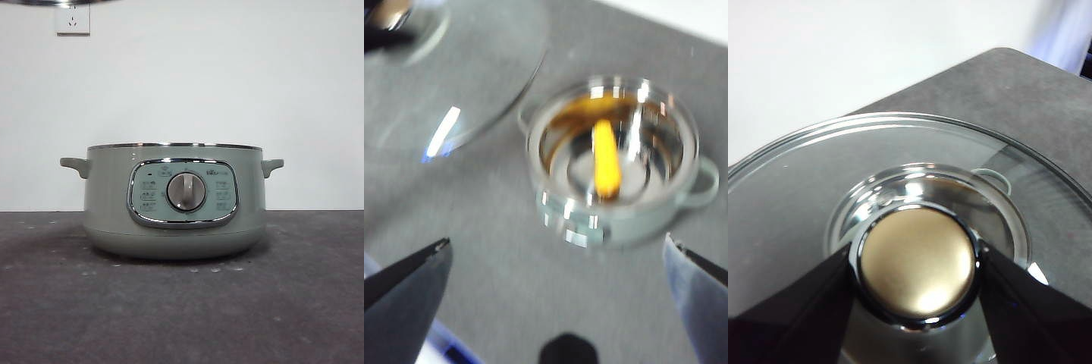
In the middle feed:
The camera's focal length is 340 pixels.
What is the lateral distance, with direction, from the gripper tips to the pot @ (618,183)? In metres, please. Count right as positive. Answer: 0.08
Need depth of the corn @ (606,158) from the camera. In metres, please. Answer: 0.54
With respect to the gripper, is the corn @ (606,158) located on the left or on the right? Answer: right
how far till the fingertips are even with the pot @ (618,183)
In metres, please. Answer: 0.37
